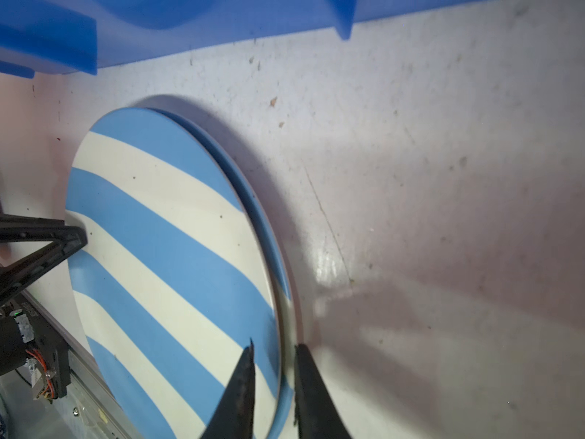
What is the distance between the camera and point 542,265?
0.07 meters

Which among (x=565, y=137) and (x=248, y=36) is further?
(x=248, y=36)

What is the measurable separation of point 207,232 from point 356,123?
75 mm

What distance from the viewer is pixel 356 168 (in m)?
0.09

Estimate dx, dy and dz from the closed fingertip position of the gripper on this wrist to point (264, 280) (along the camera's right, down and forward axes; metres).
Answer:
(-0.003, -0.028, 0.000)

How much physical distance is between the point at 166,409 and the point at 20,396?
0.52m

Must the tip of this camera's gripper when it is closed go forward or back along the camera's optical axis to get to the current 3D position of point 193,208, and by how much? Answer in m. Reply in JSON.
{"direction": "forward", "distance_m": 0.018}

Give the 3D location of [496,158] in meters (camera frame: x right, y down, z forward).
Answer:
(0.056, -0.016, 0.072)

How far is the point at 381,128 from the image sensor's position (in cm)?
8.3

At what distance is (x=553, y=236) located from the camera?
70 mm

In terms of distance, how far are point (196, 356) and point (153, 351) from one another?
0.142 ft

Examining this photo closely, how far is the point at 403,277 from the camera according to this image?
0.09m

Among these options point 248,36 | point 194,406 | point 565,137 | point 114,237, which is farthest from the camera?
point 114,237

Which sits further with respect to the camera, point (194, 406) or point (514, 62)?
point (194, 406)

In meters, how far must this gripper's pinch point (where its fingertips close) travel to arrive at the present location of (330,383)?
0.03

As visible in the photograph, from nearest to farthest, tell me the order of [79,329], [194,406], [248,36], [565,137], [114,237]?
[565,137]
[248,36]
[194,406]
[114,237]
[79,329]

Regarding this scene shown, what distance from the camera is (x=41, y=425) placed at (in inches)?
14.17

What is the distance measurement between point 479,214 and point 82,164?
0.21 meters

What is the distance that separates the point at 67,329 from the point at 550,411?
0.38m

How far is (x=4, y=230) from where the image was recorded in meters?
0.15

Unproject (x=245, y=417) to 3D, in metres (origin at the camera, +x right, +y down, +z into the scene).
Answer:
(-0.012, 0.048, 0.063)

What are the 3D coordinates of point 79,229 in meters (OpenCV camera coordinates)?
(-0.162, 0.007, 0.175)

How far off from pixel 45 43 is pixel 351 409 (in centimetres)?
20.7

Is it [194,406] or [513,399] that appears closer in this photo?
[513,399]

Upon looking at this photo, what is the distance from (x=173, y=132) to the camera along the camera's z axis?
0.11 metres

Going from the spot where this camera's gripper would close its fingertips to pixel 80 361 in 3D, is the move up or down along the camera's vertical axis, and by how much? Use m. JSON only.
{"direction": "down", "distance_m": 0.094}

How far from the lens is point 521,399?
3.10 inches
